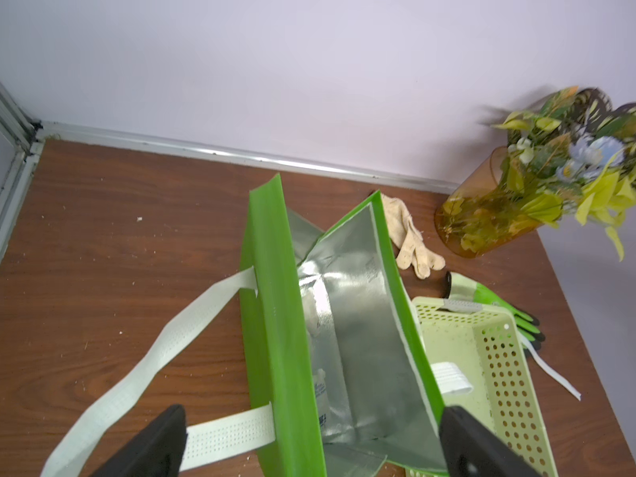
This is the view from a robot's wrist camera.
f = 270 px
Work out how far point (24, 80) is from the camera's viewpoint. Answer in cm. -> 42
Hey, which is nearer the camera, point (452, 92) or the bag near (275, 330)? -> bag near (275, 330)
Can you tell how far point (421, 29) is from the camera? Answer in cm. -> 42
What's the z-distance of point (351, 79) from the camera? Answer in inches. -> 19
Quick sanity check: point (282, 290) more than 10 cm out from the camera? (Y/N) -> Y.
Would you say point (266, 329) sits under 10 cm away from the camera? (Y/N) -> N.
